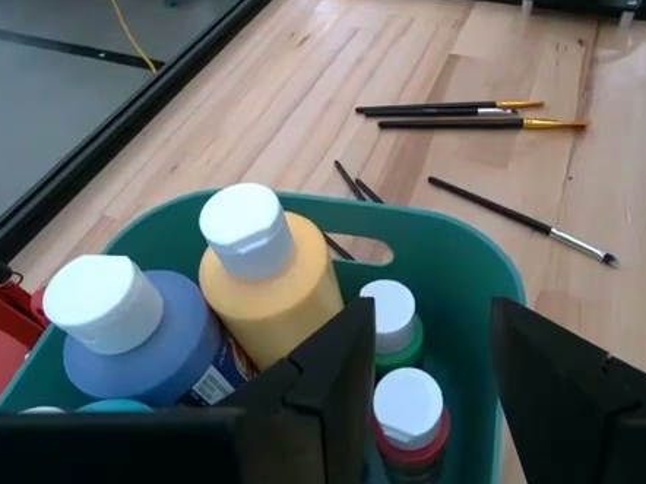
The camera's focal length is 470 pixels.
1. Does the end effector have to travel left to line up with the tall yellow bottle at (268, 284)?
Yes
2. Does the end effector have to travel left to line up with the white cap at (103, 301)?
Yes
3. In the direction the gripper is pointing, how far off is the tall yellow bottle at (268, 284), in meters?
About 0.056 m
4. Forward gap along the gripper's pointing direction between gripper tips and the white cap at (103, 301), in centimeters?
About 2.8 cm
